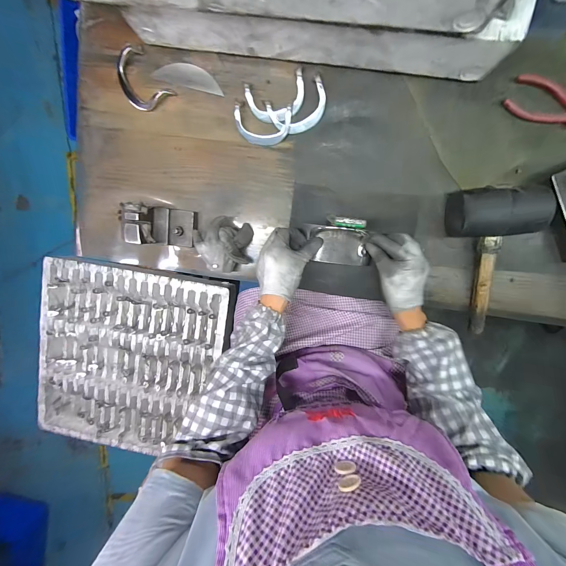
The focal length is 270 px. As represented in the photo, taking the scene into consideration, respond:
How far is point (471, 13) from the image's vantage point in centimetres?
28.9

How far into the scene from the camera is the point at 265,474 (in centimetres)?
25.1

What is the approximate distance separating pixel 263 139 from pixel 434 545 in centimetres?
52.2

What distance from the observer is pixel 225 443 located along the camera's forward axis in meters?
0.353

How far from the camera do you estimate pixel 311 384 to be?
44.1 centimetres

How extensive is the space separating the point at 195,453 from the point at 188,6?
552 millimetres

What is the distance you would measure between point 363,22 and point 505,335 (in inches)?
54.90

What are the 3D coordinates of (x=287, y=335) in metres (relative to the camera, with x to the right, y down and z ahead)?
(0.009, 0.108, 0.555)

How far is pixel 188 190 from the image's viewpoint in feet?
1.587

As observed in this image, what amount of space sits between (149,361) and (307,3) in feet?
2.788

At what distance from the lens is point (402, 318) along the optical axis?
0.414 m

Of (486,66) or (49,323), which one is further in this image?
(49,323)

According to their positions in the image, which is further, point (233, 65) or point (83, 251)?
point (83, 251)

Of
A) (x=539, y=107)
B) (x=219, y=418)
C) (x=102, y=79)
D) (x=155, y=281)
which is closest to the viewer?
(x=219, y=418)

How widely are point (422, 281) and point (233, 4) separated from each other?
43.9 centimetres

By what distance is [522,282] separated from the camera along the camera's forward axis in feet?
1.484

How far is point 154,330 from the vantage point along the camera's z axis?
0.803 meters

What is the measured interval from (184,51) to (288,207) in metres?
0.315

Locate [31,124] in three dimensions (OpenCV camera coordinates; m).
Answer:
(-1.209, -0.765, 1.314)

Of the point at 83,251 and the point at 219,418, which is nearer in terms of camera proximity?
the point at 219,418

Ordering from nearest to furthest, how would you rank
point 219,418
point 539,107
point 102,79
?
1. point 219,418
2. point 539,107
3. point 102,79

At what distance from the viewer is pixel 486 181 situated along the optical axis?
43.8 cm

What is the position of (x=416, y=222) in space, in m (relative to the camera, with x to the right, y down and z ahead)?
(0.220, -0.100, 0.450)
